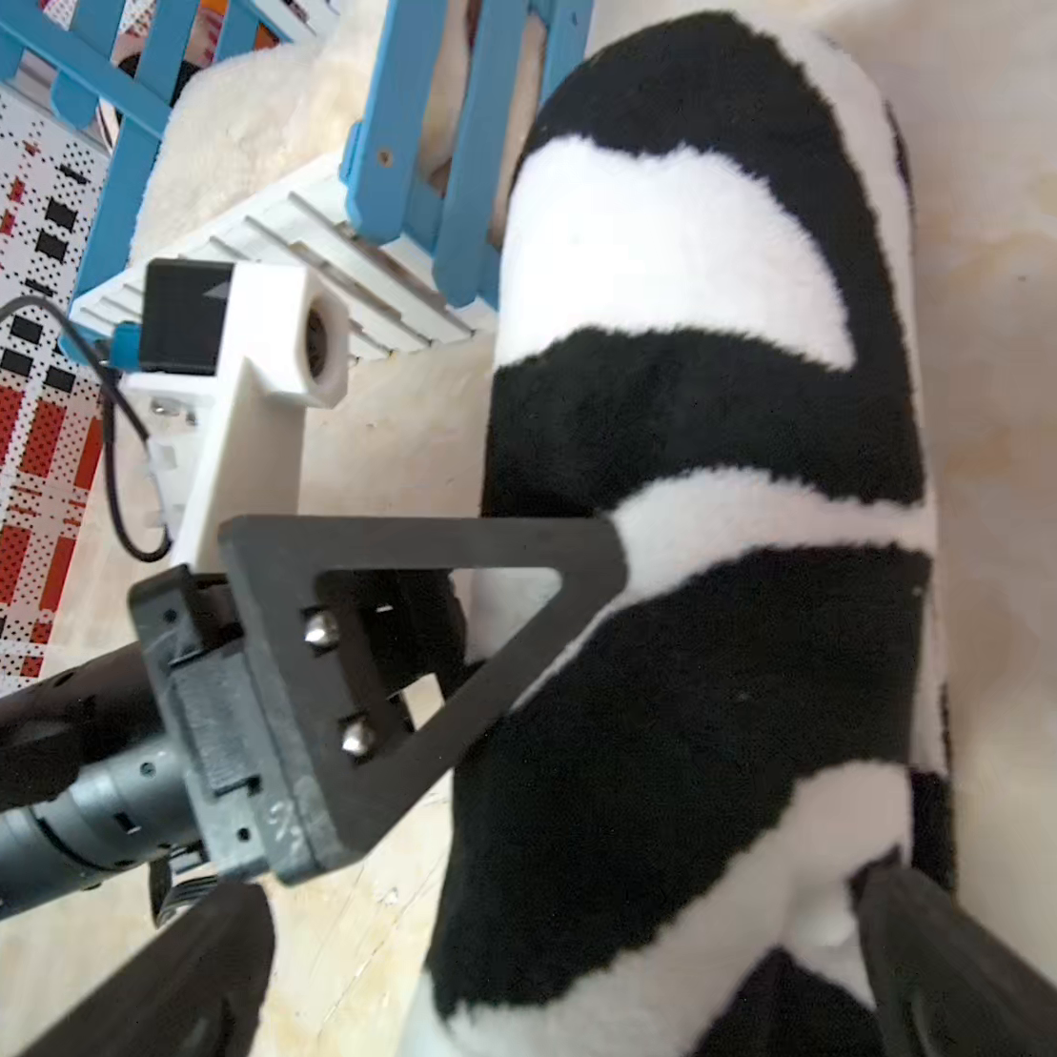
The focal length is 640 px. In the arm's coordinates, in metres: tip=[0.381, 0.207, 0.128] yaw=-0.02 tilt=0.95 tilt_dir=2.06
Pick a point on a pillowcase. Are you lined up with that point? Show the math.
Pillowcase: pixel (707, 397)
Spot straight below the gripper: (641, 909)
Error right in the image ≈ 0.018 m
Error up in the image ≈ 0.095 m
Image right, in the arm's axes = (cos(yaw), sin(yaw)) = (cos(-0.02), sin(-0.02)) = (1.000, -0.020)
Image up, in the arm's axes = (-sin(yaw), cos(yaw)) = (0.020, 1.000)
Move = error right × image right + error up × image up = 0.018 × (1.000, -0.020) + 0.095 × (0.020, 1.000) = (0.020, 0.095) m
Target = tip + move = (0.381, 0.207) + (0.020, 0.095) = (0.401, 0.302) m
Distance to move = √(0.020² + 0.095²) = 0.097 m
Lined up (within 0.02 m)? 0.097 ≥ 0.02, so no
